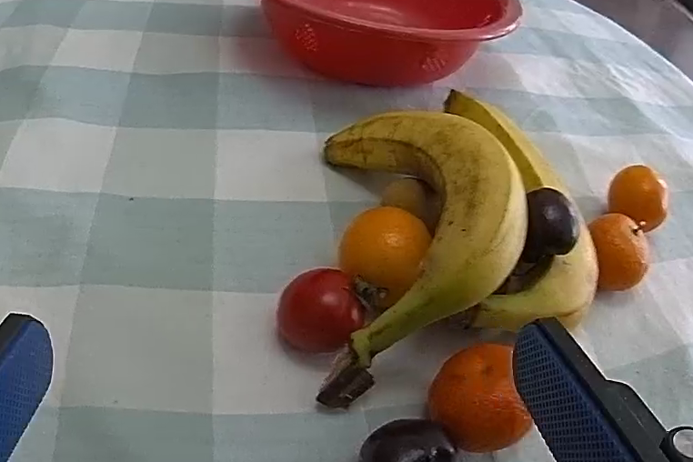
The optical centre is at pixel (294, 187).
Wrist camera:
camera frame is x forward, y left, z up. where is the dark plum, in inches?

(7.9, -4.1, -0.9)

